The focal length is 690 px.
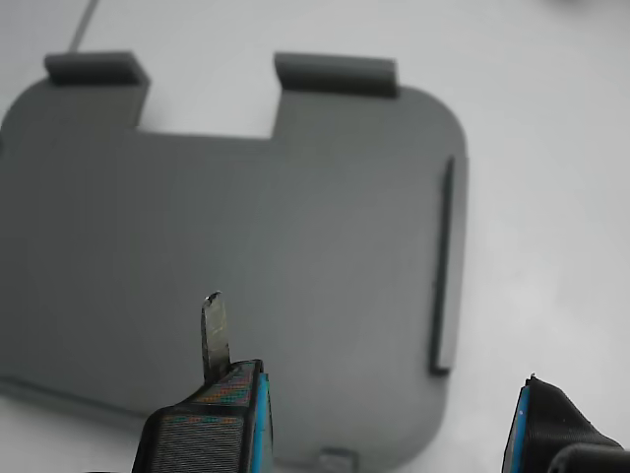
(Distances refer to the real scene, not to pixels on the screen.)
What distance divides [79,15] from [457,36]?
244 millimetres

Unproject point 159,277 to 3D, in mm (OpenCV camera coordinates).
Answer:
(-70, 11, 280)

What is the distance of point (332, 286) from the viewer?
27.1cm

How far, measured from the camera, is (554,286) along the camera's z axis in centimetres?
30.9

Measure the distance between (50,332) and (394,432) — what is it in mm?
154

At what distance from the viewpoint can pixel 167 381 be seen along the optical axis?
0.870 feet

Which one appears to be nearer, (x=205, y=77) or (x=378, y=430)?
(x=378, y=430)

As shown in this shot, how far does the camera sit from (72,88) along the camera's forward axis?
1.038 feet

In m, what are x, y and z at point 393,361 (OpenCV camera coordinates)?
(0.025, 0.041, 0.256)

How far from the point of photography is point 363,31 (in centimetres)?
36.5

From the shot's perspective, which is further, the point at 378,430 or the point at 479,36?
the point at 479,36

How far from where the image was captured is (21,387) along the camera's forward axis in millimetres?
265

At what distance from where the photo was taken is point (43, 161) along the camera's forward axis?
0.303 m

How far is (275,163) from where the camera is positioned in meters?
0.289

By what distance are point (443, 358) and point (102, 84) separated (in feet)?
0.690

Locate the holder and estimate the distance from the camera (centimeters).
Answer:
(246, 246), 28.1 centimeters

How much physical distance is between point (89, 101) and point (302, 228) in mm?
130
